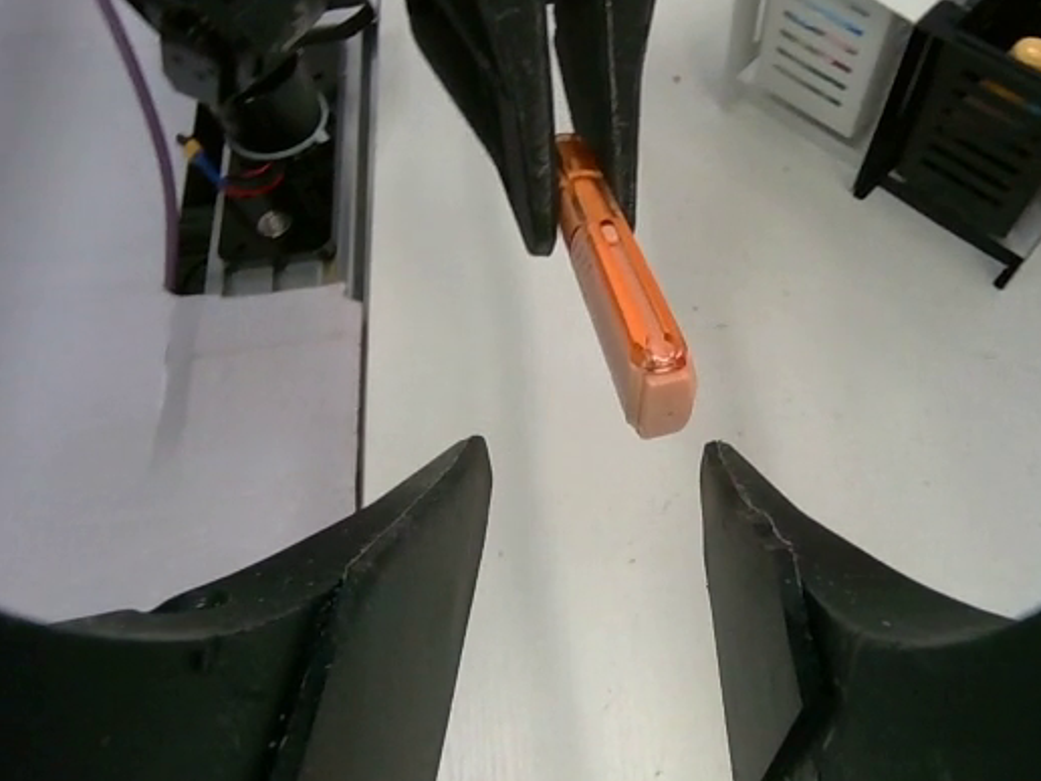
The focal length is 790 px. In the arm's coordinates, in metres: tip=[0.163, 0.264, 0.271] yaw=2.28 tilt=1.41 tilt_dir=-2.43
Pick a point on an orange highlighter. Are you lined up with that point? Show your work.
Orange highlighter: pixel (642, 344)
Going straight down, the gripper lands at: (609, 676)
Error right in the image ≈ 0.009 m
Error up in the image ≈ 0.018 m
Image right, in the arm's axes = (cos(yaw), sin(yaw)) = (cos(2.28), sin(2.28)) = (-0.651, 0.759)
Image up, in the arm's axes = (-sin(yaw), cos(yaw)) = (-0.759, -0.651)
Move = error right · image right + error up · image up = 0.009 · (-0.651, 0.759) + 0.018 · (-0.759, -0.651) = (-0.020, -0.005) m
Goal = tip + move = (0.163, 0.264) + (-0.020, -0.005) = (0.143, 0.259) m
Distance to move = √((-0.020)² + (-0.005)²) = 0.021 m
Lined up (within 0.02 m)? 0.021 ≥ 0.02, so no
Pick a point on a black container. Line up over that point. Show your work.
Black container: pixel (979, 132)
Going straight down, the gripper lands at: (609, 676)
Error right in the image ≈ 0.191 m
Error up in the image ≈ 0.255 m
Image right, in the arm's axes = (cos(yaw), sin(yaw)) = (cos(2.28), sin(2.28)) = (-0.651, 0.759)
Image up, in the arm's axes = (-sin(yaw), cos(yaw)) = (-0.759, -0.651)
Move = error right · image right + error up · image up = 0.191 · (-0.651, 0.759) + 0.255 · (-0.759, -0.651) = (-0.318, -0.021) m
Goal = tip + move = (0.163, 0.264) + (-0.318, -0.021) = (-0.155, 0.243) m
Distance to move = √((-0.318)² + (-0.021)²) = 0.319 m
Lined up before moving (within 0.02 m)? 0.319 ≥ 0.02, so no
